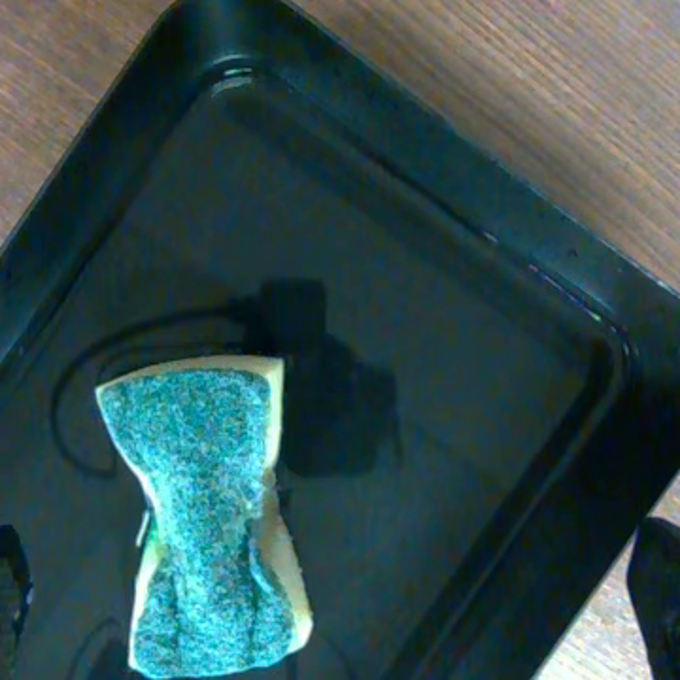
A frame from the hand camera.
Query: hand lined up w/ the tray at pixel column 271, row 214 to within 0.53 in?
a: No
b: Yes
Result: a: No
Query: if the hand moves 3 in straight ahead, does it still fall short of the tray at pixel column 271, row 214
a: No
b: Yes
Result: b: Yes
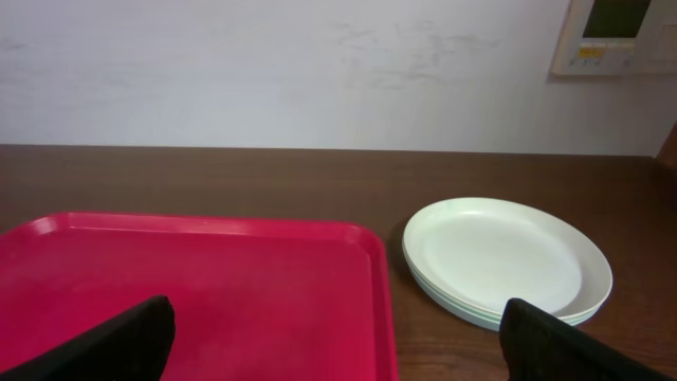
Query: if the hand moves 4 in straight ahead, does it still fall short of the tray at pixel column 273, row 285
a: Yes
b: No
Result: a: Yes
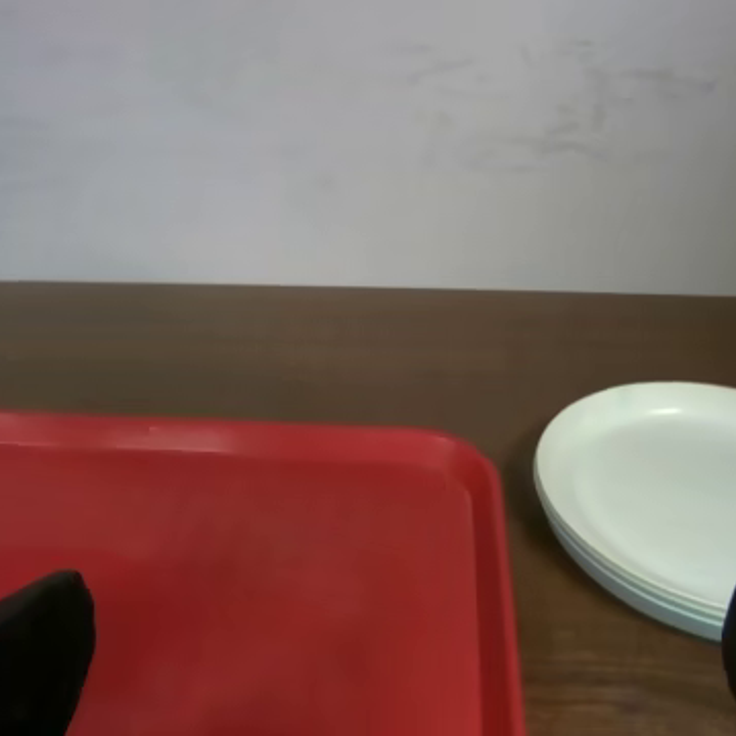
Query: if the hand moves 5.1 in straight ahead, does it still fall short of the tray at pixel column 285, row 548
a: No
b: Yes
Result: b: Yes
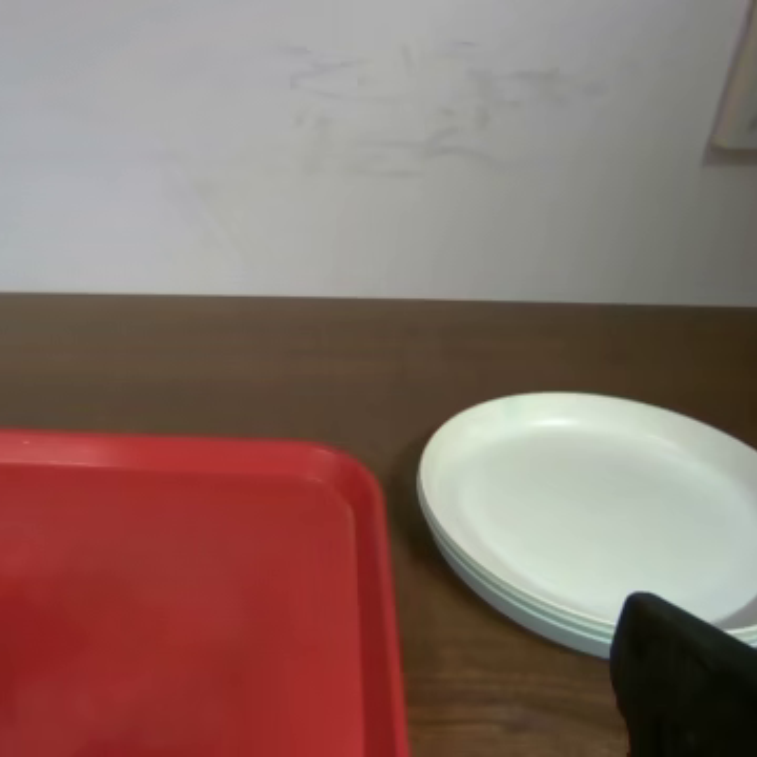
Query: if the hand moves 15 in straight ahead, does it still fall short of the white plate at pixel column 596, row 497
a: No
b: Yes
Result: a: No
